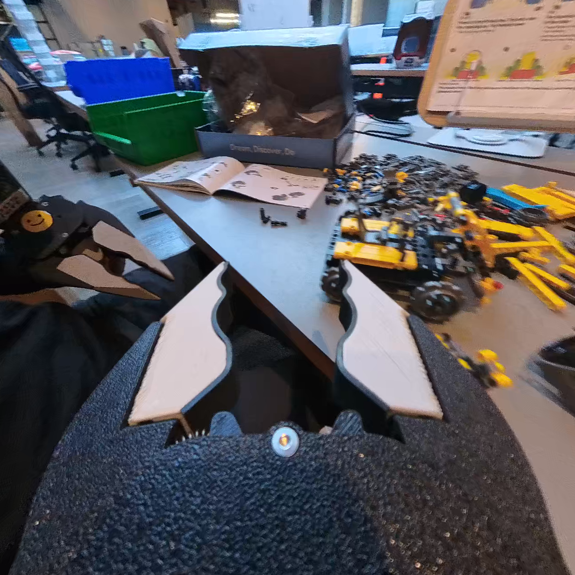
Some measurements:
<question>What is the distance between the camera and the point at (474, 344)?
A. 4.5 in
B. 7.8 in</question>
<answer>B. 7.8 in</answer>
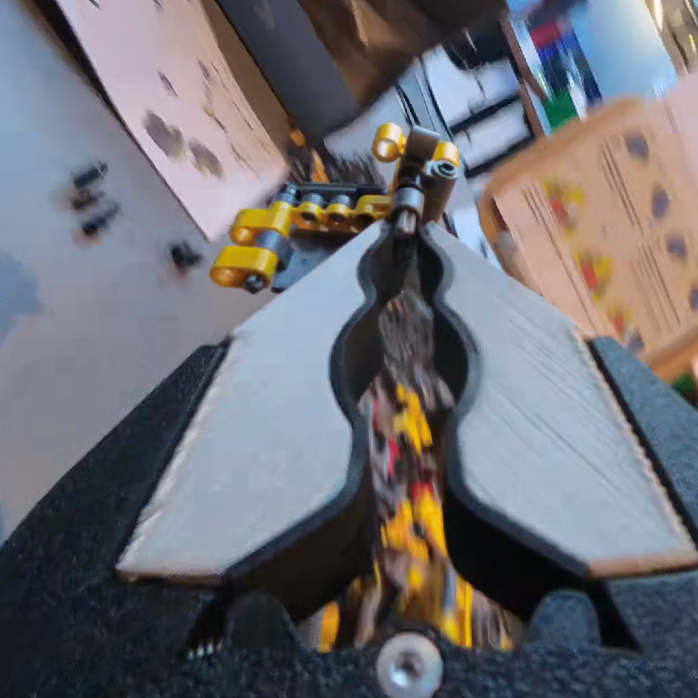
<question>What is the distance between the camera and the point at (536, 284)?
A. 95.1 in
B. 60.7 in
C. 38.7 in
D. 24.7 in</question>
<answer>D. 24.7 in</answer>
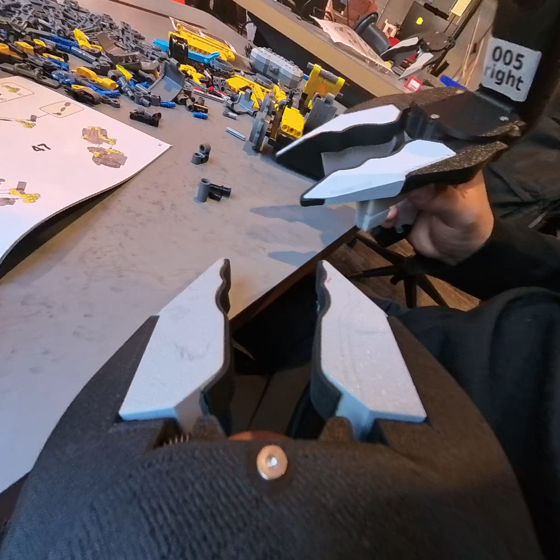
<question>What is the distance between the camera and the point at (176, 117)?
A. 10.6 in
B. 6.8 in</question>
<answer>A. 10.6 in</answer>
